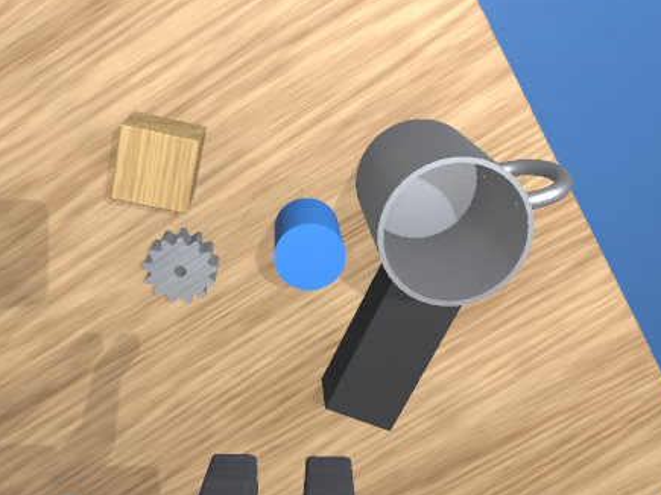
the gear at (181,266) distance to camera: 46 cm
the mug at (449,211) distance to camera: 46 cm
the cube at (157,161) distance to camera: 39 cm
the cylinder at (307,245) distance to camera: 41 cm
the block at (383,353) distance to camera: 45 cm
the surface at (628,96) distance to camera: 123 cm
